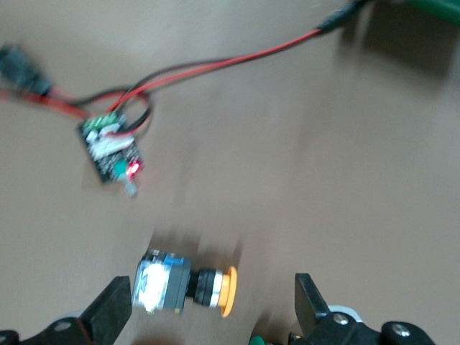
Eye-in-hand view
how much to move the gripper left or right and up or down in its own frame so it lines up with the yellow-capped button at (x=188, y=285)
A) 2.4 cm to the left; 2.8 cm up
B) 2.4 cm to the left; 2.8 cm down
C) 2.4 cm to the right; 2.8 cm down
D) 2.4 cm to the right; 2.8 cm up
B
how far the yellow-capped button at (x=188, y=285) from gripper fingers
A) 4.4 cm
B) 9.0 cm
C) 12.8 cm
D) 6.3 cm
D
